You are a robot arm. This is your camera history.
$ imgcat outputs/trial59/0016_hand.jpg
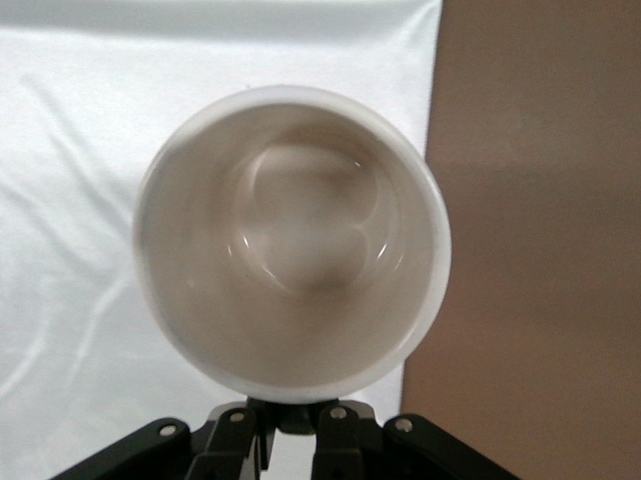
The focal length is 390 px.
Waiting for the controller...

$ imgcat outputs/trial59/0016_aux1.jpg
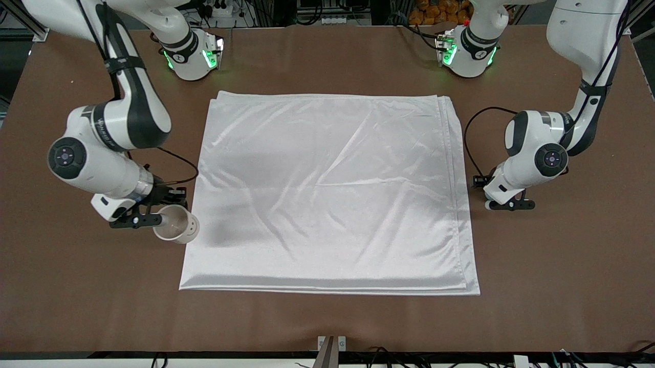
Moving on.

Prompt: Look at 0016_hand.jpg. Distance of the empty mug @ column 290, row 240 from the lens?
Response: Close to 18.8 cm.

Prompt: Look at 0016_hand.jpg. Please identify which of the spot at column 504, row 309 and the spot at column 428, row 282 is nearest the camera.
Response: Should be the spot at column 428, row 282.

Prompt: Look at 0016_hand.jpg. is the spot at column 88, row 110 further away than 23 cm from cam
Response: yep

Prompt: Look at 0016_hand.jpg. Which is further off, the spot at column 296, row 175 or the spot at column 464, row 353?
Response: The spot at column 464, row 353 is the more distant one.

